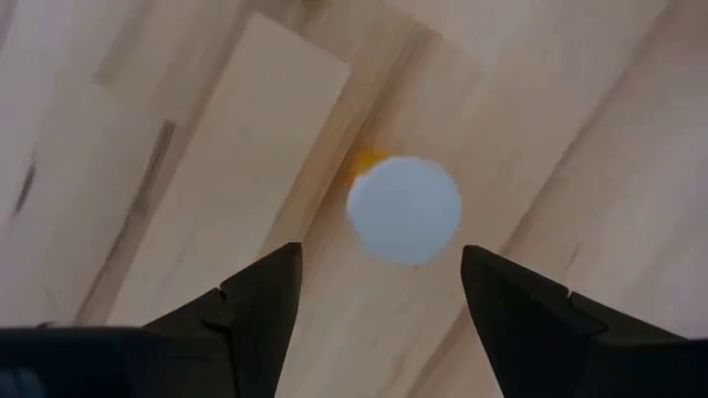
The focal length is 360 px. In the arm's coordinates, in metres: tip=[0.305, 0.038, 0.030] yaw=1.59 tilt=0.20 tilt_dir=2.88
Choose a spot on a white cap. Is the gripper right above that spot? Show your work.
White cap: pixel (404, 202)
Where the gripper would land: (374, 228)
Offset right in the image ≈ 0.000 m
Offset up in the image ≈ 0.023 m
Image right, in the arm's axes = (cos(yaw), sin(yaw)) = (cos(1.59), sin(1.59)) = (-0.019, 1.000)
Image up, in the arm's axes = (-sin(yaw), cos(yaw)) = (-1.000, -0.019)
Move = offset right × image right + offset up × image up = 0.000 × (-0.019, 1.000) + 0.023 × (-1.000, -0.019) = (-0.023, 0.000) m
Goal = tip + move = (0.305, 0.038) + (-0.023, 0.000) = (0.282, 0.038) m
Length of the move = √((-0.023)² + 0.000²) = 0.023 m
Lined up (within 0.02 m)? 0.023 ≥ 0.02, so no
